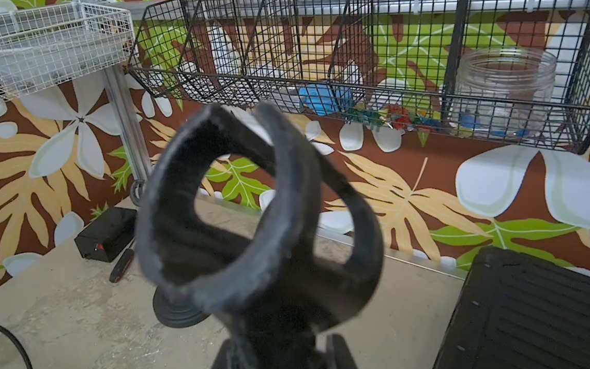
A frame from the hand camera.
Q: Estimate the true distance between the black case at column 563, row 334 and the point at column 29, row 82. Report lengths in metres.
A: about 0.759 m
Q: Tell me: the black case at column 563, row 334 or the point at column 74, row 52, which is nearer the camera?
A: the black case at column 563, row 334
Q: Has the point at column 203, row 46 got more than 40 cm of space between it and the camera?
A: yes
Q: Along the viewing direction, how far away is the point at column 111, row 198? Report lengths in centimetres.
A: about 86.3 cm
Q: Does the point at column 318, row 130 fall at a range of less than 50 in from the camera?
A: yes
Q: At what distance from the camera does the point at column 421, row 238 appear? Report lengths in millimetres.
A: about 621 mm
